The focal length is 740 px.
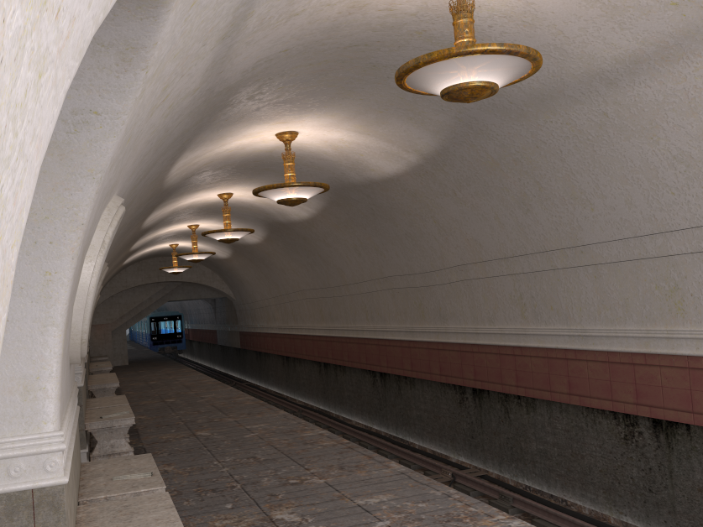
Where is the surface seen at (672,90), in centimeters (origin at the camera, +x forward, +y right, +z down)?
(601, 260, -140)

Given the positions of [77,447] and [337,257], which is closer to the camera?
[77,447]

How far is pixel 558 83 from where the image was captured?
6758mm

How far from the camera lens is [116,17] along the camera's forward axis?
2.71 metres

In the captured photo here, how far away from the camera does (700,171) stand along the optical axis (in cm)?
640

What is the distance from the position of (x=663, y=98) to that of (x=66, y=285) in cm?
491

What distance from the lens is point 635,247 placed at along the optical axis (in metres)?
7.59

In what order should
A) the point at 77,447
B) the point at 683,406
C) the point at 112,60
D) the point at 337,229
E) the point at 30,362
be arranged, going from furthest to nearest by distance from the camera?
the point at 337,229, the point at 683,406, the point at 77,447, the point at 30,362, the point at 112,60

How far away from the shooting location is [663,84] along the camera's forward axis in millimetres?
6024

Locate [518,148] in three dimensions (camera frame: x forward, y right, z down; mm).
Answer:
(8133, 1826, -1260)

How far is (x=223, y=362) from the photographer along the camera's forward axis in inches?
1345

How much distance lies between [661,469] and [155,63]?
6.83 metres

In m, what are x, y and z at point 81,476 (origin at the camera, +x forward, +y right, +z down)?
(6.10, -2.21, 1.74)

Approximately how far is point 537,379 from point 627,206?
311 cm

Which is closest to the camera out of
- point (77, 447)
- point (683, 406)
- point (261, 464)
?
point (77, 447)

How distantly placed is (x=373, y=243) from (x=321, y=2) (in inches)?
338

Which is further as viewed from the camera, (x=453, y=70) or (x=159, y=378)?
(x=159, y=378)

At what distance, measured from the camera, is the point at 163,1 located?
2.63 m

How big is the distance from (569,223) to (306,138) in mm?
3714

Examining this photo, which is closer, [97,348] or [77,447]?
[77,447]

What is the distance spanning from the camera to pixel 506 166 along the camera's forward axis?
28.3 feet

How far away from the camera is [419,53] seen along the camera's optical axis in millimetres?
6889

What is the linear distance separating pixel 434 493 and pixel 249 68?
13.0 ft
